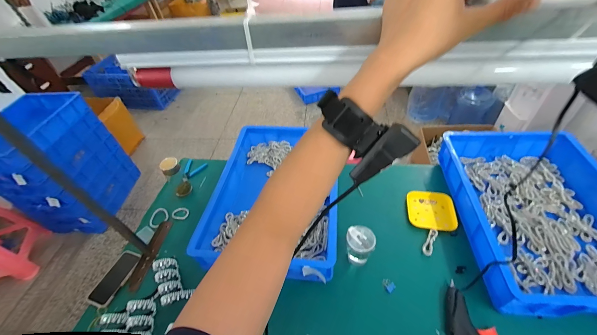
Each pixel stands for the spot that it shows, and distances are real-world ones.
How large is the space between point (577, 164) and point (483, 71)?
0.815 m

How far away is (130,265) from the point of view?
79.0cm

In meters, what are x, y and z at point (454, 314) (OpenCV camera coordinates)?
(0.376, 0.355, 0.630)

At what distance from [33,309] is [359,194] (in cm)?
204.4

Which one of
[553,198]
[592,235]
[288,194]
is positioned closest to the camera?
[288,194]

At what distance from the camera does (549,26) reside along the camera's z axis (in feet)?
0.818

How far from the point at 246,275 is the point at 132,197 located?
2.008 meters

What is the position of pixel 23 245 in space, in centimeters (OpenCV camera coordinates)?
(-177.4, 50.3, 168.3)

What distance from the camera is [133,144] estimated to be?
7.546ft

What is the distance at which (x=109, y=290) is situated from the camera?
75.1cm

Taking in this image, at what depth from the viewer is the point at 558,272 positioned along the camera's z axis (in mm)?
646

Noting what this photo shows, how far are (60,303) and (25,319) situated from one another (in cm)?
28.3

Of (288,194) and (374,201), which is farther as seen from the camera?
(374,201)

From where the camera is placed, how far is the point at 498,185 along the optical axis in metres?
0.838

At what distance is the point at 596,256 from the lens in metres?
0.648

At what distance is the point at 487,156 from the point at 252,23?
0.966m

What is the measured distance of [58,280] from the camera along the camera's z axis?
1.574 metres

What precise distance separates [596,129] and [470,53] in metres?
1.425

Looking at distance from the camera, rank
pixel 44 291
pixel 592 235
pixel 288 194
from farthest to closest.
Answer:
pixel 44 291 > pixel 592 235 > pixel 288 194

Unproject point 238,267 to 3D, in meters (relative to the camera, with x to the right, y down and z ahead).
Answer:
(-0.055, 0.091, 0.238)

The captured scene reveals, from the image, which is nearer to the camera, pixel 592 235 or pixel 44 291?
pixel 592 235

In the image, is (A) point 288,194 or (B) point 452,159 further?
(B) point 452,159

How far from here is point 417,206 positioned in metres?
0.841
